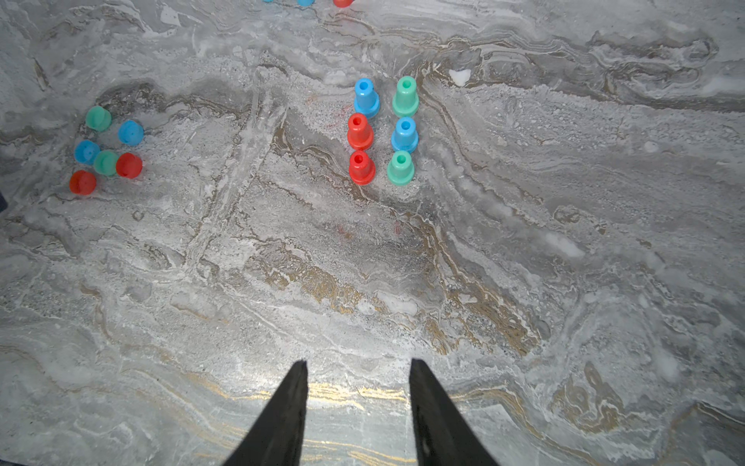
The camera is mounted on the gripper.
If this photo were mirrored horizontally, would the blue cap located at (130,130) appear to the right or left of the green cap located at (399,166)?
right

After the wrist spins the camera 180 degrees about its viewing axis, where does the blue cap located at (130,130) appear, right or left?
right

